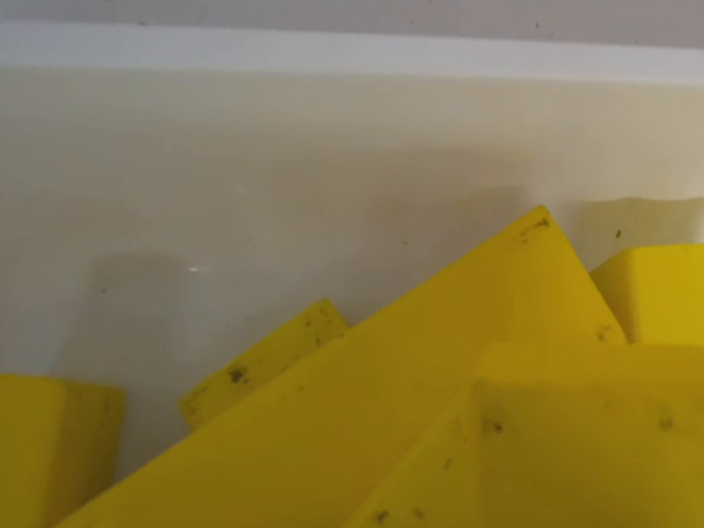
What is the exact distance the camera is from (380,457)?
122 mm

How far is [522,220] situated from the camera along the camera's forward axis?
0.133m

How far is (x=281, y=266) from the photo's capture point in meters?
0.160

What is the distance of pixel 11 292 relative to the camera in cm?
14.9

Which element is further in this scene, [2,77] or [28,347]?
[28,347]

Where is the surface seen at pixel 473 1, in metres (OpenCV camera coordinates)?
(0.031, -0.062, 0.176)

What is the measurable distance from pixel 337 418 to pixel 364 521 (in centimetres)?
2.1

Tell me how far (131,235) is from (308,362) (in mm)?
46

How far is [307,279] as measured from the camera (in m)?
0.159

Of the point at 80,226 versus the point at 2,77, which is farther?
the point at 80,226

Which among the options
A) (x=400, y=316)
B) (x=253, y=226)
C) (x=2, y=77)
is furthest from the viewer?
(x=253, y=226)

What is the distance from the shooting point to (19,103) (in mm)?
111

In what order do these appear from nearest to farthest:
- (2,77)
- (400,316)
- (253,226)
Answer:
(2,77) → (400,316) → (253,226)

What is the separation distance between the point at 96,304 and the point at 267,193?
4.0 centimetres

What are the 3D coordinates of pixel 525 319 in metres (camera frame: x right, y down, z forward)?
(0.032, 0.010, 0.127)

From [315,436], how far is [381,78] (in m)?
0.055

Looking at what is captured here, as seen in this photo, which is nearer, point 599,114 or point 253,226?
point 599,114

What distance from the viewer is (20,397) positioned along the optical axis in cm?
13.6

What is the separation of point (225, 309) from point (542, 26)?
0.326 ft

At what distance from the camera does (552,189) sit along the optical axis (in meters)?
0.143

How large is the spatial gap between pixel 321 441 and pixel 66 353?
0.191 ft

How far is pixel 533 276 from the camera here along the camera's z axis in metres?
0.129

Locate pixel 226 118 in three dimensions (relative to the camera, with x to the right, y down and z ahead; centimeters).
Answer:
(-1.8, -2.1, 11.9)
